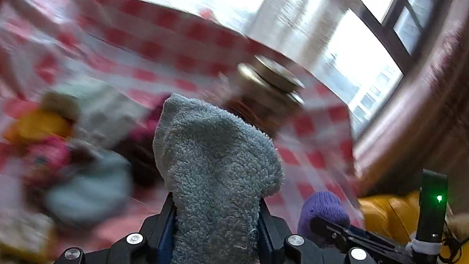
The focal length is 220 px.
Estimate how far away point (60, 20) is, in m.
0.341
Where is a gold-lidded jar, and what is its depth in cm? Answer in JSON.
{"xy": [265, 98], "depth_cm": 34.8}
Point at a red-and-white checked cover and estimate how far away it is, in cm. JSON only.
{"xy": [41, 38], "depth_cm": 28.6}
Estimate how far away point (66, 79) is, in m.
0.362
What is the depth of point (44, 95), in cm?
25.8
